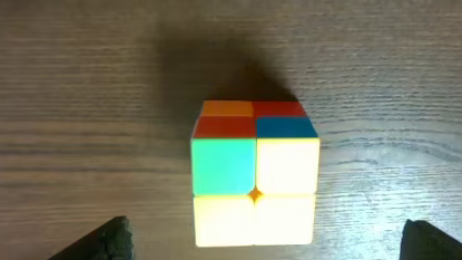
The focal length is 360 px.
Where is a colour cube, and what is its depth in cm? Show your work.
Position in the image: (256, 140)
Opposite edges: (193, 173), (316, 173)
Size in the image = 316 - 193 = 123 px
Actual size: about 4.9 cm
Distance = focal length * actual size / size in the image = 360 * 4.9 / 123 = 14.3 cm
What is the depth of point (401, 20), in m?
0.183
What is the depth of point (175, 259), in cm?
21.1
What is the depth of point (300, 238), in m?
0.154
